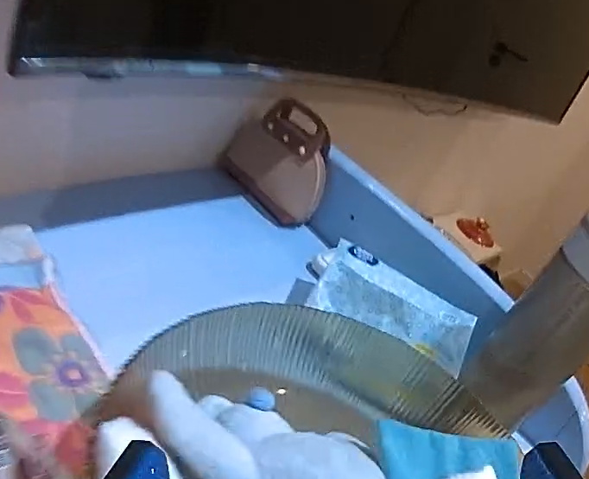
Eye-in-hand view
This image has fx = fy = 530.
What's the z-distance of point column 329, row 239 from the camera?

~0.544 meters

Which lies at a shorter distance from the camera: point column 77, row 37 or point column 300, row 328?

Point column 77, row 37

Is point column 258, row 207 nearer the camera than point column 104, row 49, or is it the reverse?

Point column 104, row 49

What's the camera's distance to point column 76, row 123?

~0.420 meters

Estimate the camera's range to point column 500, row 44.

~0.593 meters

What's the 3D distance point column 77, row 37 to point column 329, row 239?

~0.339 meters

